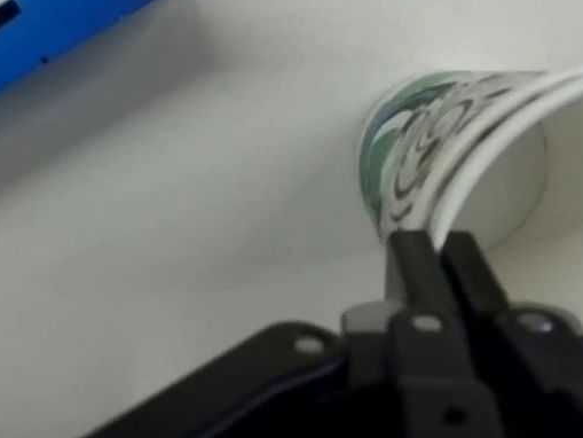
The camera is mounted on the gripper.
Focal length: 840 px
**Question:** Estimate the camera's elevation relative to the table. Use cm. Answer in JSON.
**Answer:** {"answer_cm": 27.4}

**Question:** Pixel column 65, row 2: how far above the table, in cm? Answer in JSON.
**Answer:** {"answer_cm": 4.1}

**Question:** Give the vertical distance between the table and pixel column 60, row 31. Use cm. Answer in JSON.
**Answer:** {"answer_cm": 4.1}

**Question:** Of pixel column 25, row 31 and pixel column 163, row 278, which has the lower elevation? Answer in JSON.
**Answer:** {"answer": "pixel column 163, row 278"}

